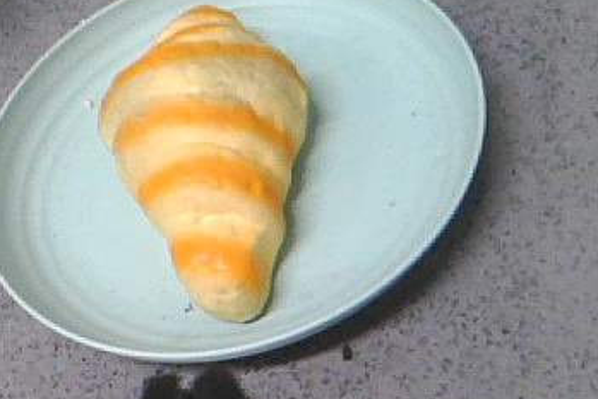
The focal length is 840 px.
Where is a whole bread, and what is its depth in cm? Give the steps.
Position in the image: (204, 156)
Opposite edges: (143, 208), (310, 113)
Apparent span = √((310 - 143)² + (208 - 113)²) = 192 px
Physical span ≈ 7.4 cm
Depth = focal length · physical span / apparent span = 840 · 7.4 / 192 = 32.4 cm
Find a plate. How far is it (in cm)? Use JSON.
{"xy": [394, 72], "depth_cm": 34.3}
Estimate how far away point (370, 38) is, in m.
0.356
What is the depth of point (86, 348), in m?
0.311
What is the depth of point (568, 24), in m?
0.341
